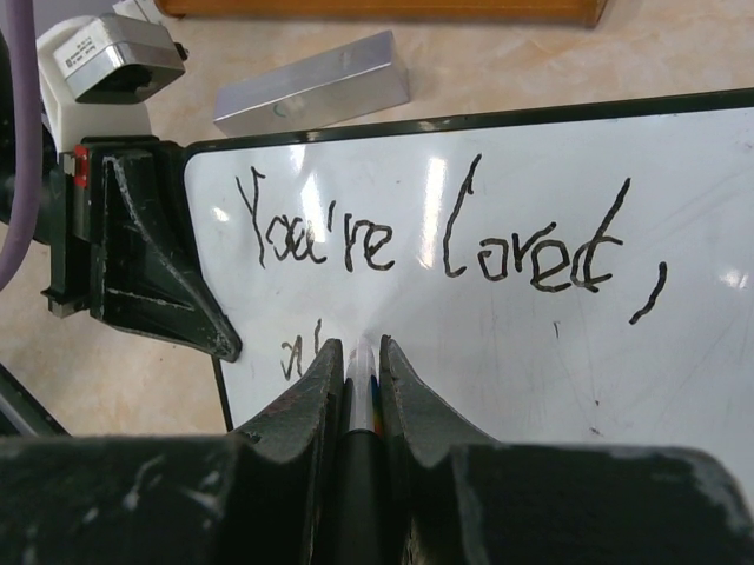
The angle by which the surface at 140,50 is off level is 86 deg.
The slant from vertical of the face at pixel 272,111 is 5 deg.
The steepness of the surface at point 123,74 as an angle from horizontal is 54 deg.
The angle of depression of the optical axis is 60 deg.
